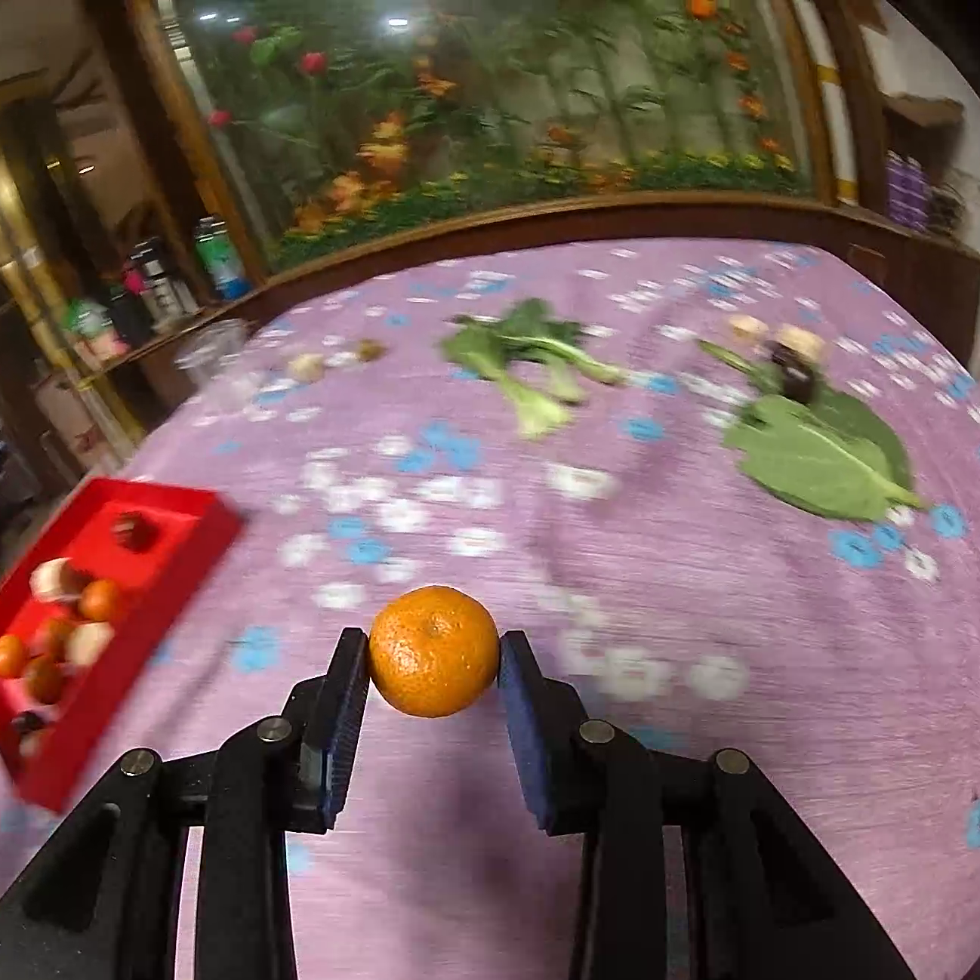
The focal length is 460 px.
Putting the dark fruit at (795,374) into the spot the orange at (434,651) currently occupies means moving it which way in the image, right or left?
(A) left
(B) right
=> (A) left
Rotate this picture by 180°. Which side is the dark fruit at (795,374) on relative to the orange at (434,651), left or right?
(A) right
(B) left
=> (B) left
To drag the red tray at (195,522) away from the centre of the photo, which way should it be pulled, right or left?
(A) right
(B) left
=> (B) left
